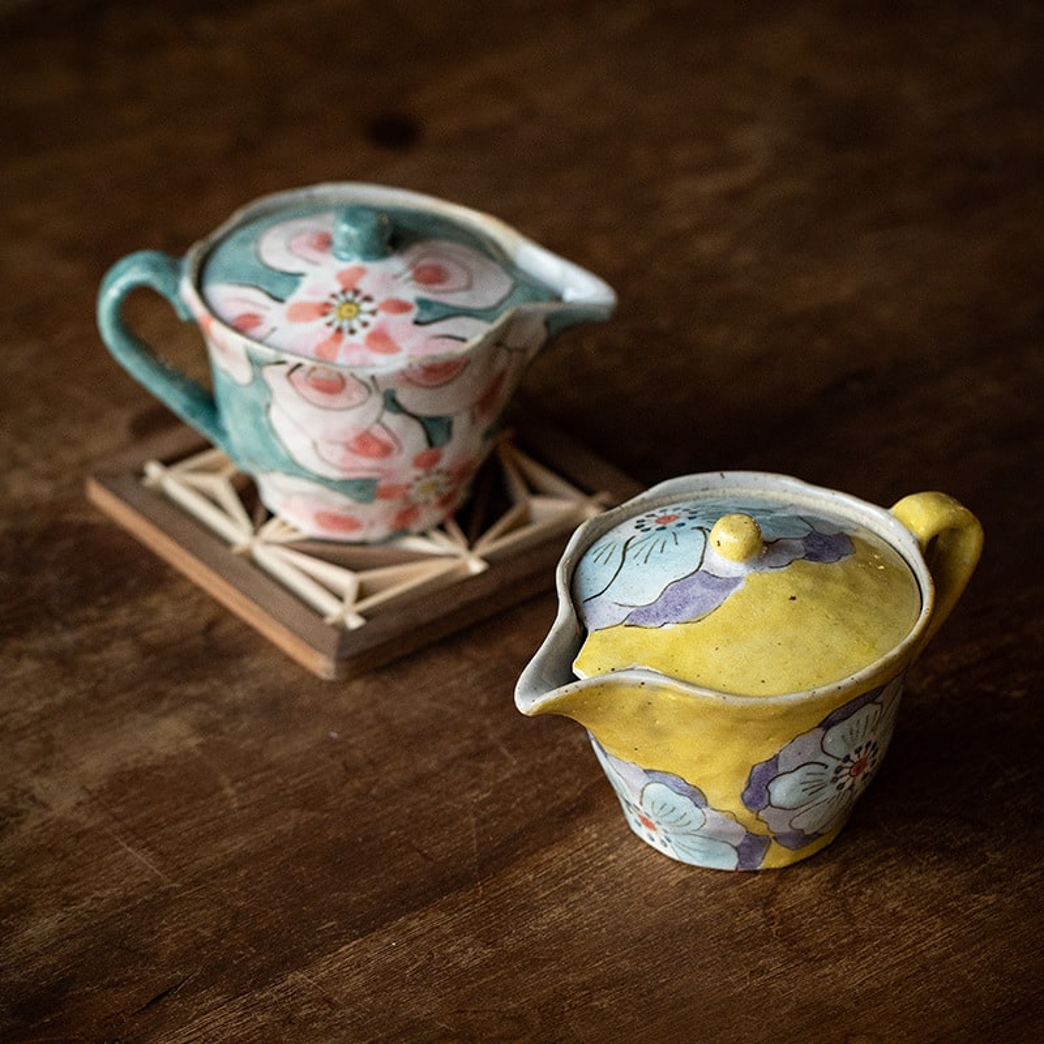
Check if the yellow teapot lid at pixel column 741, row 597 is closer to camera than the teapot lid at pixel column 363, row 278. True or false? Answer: True.
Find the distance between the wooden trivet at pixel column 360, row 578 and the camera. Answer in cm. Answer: 75.5
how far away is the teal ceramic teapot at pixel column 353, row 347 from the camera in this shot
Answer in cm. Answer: 71.2
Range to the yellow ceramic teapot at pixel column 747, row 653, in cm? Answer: 61.9
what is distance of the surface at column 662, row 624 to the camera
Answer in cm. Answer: 62.8
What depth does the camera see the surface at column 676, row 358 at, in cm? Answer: 87.2
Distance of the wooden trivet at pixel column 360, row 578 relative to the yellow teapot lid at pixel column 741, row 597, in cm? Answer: 16.5
